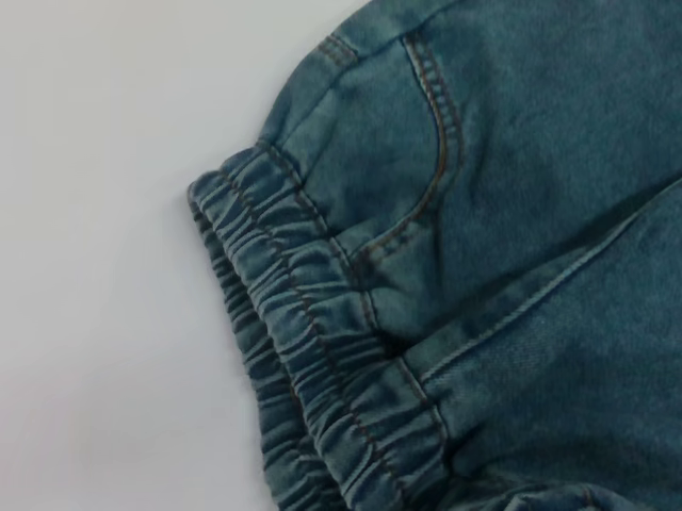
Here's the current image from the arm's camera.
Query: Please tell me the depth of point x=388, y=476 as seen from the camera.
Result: Approximately 22.0 centimeters.
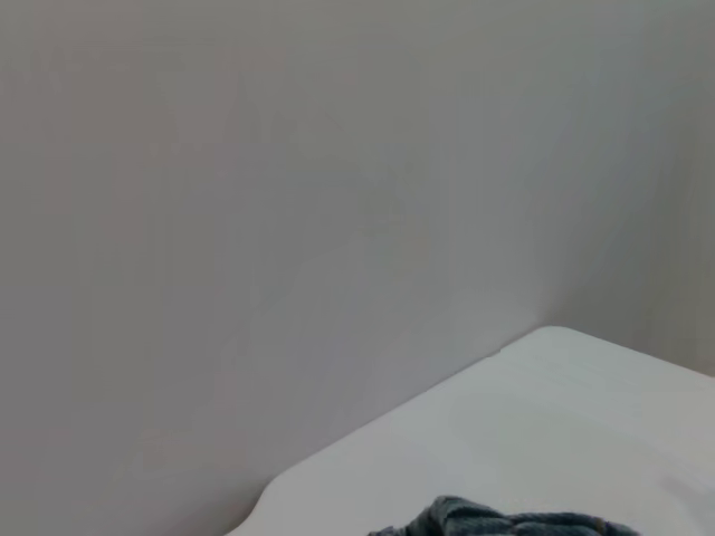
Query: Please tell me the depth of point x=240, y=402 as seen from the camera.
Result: Approximately 46.3 centimeters.
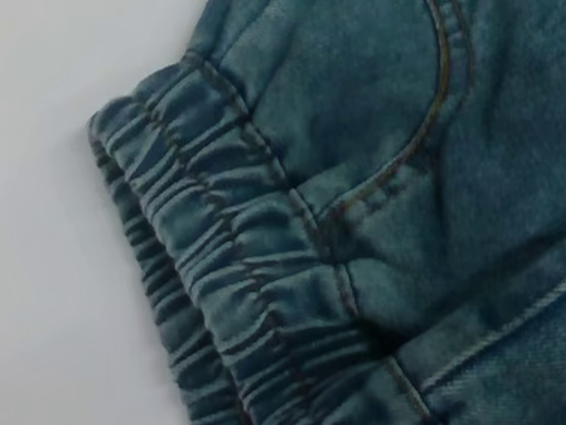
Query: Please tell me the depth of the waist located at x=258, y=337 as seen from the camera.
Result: Approximately 23.7 centimeters.
